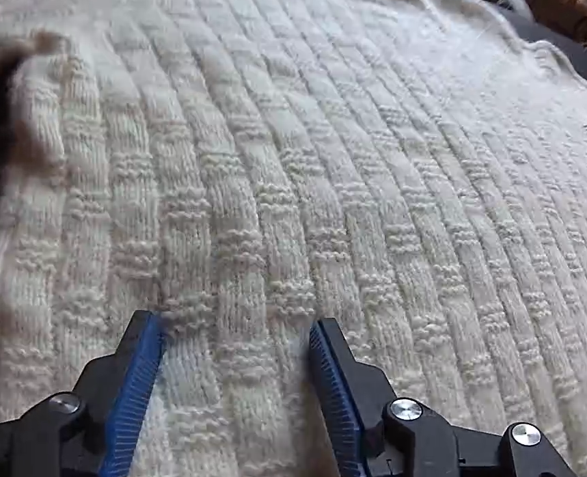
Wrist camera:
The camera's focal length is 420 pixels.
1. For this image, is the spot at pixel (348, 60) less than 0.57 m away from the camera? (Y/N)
Y
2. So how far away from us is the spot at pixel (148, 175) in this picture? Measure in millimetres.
Estimated at 139 mm.
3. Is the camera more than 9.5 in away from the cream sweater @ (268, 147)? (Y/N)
N
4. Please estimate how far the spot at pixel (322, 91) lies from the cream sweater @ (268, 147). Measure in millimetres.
The distance is about 59 mm.
